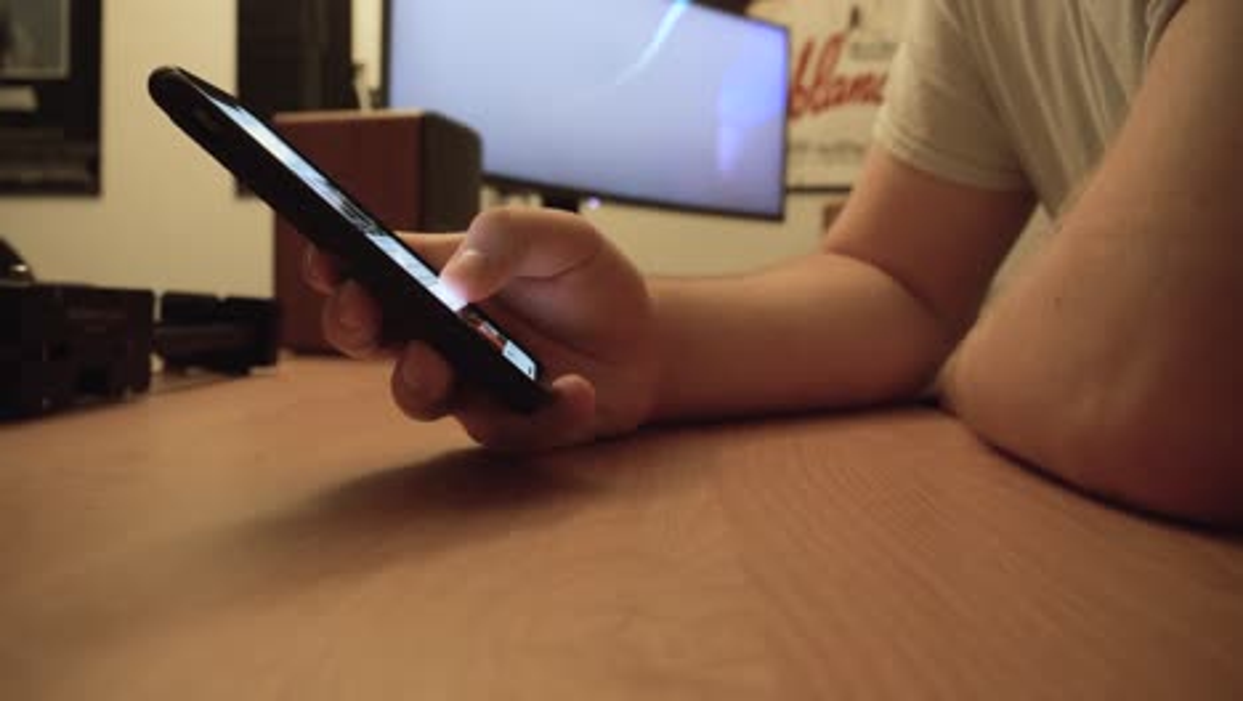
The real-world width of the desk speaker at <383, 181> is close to 158 mm.
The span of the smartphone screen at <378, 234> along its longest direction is 130 mm.
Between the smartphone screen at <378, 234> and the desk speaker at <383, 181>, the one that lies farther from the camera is the desk speaker.
